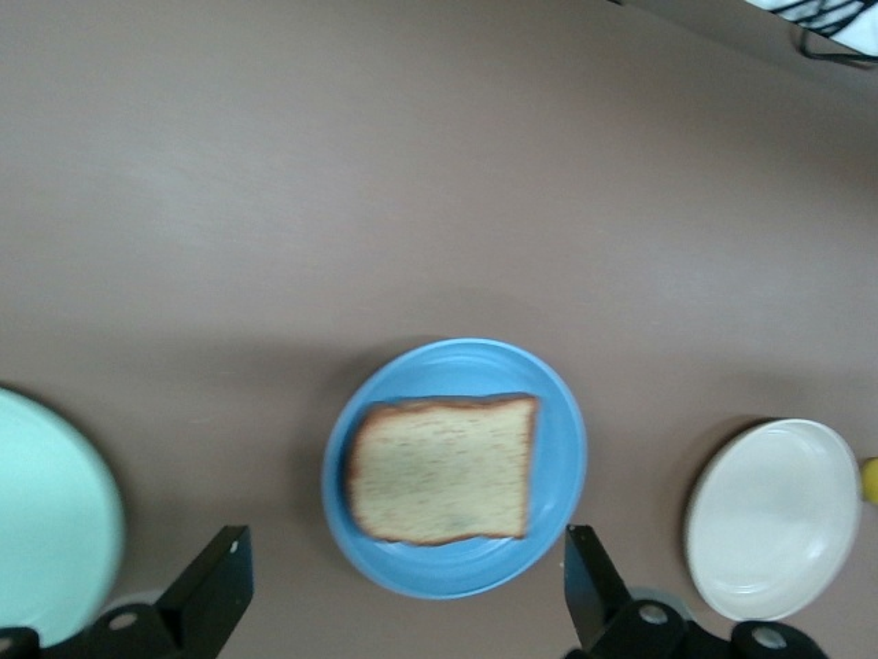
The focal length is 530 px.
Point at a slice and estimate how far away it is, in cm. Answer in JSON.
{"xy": [436, 466], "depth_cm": 38.0}
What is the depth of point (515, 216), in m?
0.40
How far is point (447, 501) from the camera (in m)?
0.39
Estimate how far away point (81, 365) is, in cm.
33.1
